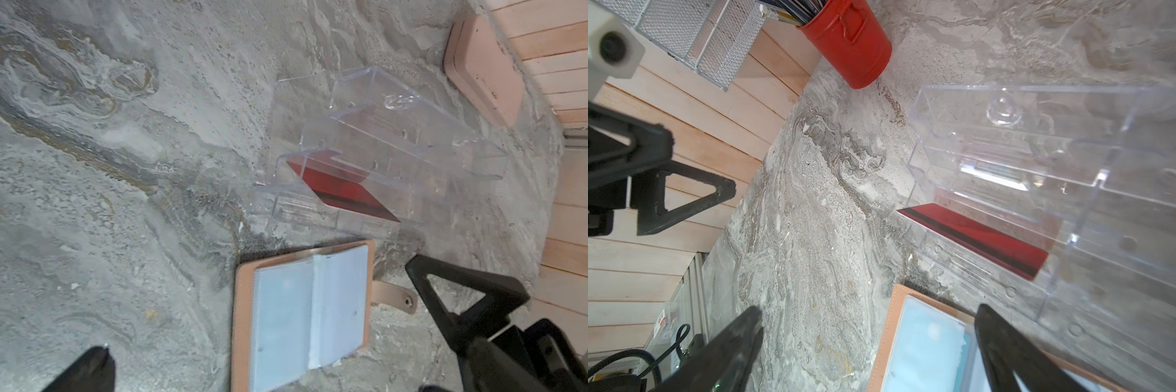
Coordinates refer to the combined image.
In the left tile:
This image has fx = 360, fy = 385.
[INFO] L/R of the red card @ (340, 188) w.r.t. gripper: right
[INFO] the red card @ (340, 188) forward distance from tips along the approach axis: 0.224 metres
